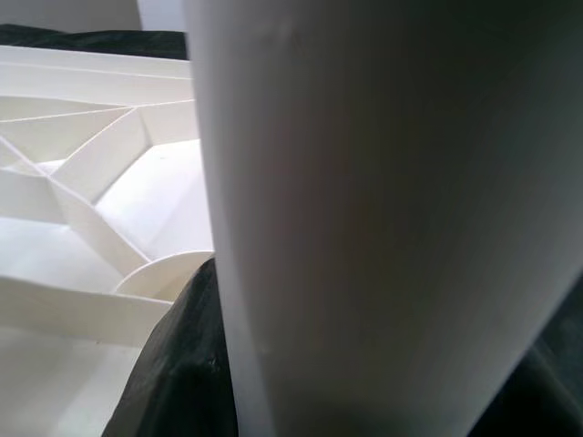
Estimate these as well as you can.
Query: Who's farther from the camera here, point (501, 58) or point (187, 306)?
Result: Point (187, 306)
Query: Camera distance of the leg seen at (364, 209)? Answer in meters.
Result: Approximately 0.049 meters
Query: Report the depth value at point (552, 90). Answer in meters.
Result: Approximately 0.044 meters
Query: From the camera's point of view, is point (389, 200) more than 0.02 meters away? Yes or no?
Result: Yes
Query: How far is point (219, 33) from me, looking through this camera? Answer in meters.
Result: Approximately 0.052 meters
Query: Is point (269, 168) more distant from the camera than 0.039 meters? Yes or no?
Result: Yes
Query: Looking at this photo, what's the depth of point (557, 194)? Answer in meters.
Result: Approximately 0.050 meters
